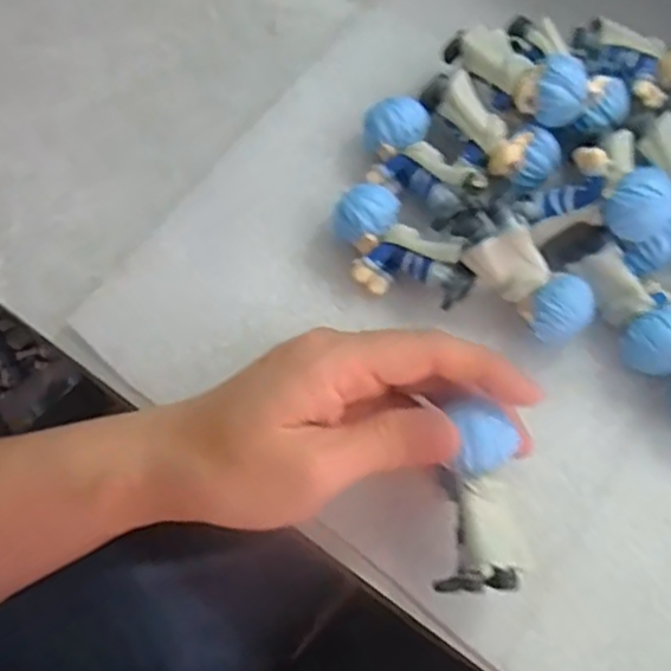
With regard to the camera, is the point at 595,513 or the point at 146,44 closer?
the point at 595,513

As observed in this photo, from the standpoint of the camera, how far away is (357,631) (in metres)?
0.58

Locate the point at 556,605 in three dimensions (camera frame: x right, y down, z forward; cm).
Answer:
(8.1, 9.9, 29.0)

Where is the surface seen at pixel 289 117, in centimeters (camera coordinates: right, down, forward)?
(-2.0, -9.7, 33.9)

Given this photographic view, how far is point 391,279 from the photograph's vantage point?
0.32 meters

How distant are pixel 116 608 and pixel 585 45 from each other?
0.39 metres

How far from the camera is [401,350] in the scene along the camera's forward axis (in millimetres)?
249

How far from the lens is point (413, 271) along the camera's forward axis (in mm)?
306

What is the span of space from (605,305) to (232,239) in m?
0.15

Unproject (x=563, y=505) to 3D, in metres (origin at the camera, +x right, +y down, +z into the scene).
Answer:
(0.087, 0.065, 0.299)

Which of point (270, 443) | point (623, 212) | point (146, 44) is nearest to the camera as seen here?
point (270, 443)

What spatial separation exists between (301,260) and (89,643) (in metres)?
0.27

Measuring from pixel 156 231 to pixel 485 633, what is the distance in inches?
7.96

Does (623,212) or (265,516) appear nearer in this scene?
(265,516)

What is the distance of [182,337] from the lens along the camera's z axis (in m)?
0.31

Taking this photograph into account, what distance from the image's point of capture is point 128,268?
12.44 inches

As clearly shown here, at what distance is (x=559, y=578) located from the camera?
0.962 ft

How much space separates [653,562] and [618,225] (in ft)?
0.42

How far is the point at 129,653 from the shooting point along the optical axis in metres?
0.45

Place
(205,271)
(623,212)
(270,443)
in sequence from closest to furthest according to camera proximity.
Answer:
(270,443), (623,212), (205,271)

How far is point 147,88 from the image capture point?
349 millimetres

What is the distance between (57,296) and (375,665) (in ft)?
1.24

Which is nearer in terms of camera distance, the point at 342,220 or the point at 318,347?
the point at 318,347
